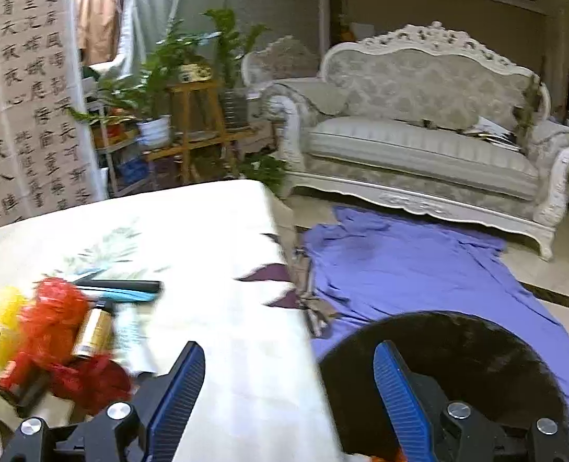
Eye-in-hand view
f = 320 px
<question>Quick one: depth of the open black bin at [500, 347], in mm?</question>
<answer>279 mm</answer>
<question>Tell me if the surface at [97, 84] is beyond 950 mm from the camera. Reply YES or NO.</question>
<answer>YES</answer>
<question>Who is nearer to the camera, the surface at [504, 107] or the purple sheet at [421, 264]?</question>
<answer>The purple sheet at [421, 264]</answer>
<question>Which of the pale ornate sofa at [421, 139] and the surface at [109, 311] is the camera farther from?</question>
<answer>The pale ornate sofa at [421, 139]</answer>
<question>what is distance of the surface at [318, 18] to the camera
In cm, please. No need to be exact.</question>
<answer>420 cm</answer>
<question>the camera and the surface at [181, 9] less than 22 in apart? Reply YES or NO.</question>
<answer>NO</answer>
